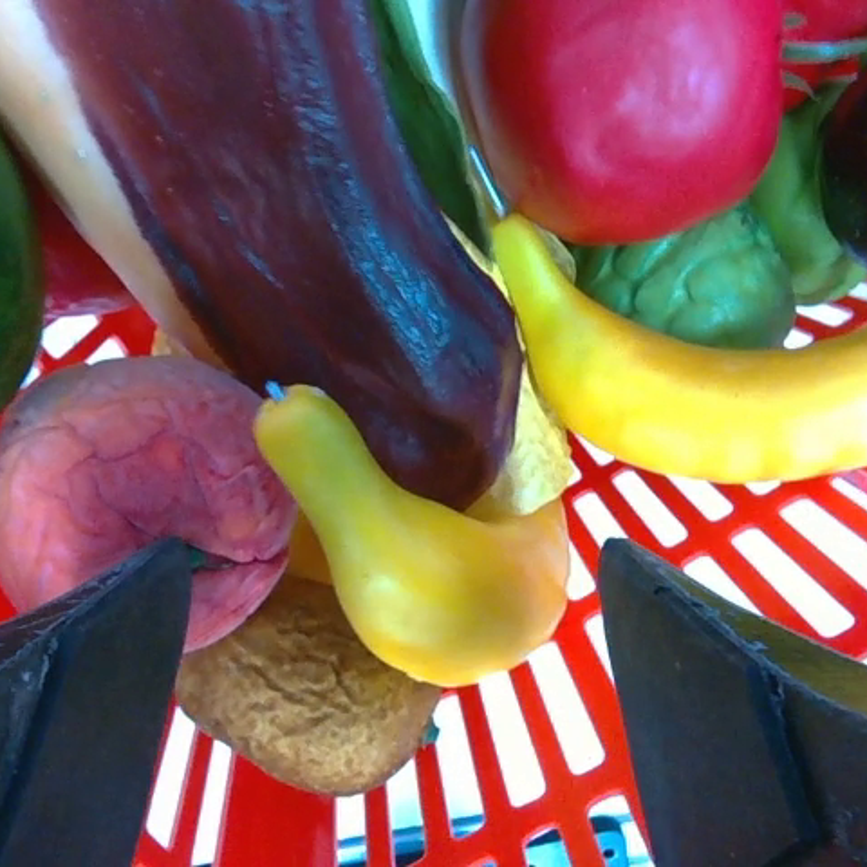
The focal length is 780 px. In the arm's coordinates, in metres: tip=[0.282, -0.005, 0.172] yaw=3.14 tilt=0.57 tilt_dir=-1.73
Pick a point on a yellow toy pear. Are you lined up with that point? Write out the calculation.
Yellow toy pear: pixel (452, 589)
Going straight down, the gripper lands at: (393, 546)
Offset right in the image: about 0.010 m
Offset up in the image: about -0.006 m
Image right, in the arm's axes = (cos(yaw), sin(yaw)) = (cos(3.14), sin(3.14)) = (-1.000, 0.002)
Image up, in the arm's axes = (-sin(yaw), cos(yaw)) = (-0.002, -1.000)
Move = offset right * image right + offset up * image up = 0.010 * (-1.000, 0.002) + (-0.006) * (-0.002, -1.000) = (-0.010, 0.006) m
Target = tip + move = (0.282, -0.005) + (-0.010, 0.006) = (0.272, 0.001) m
Length of the move = sqrt((-0.010)^2 + 0.006^2) = 0.012 m
Lined up (within 0.02 m)? 0.012 < 0.02, so yes
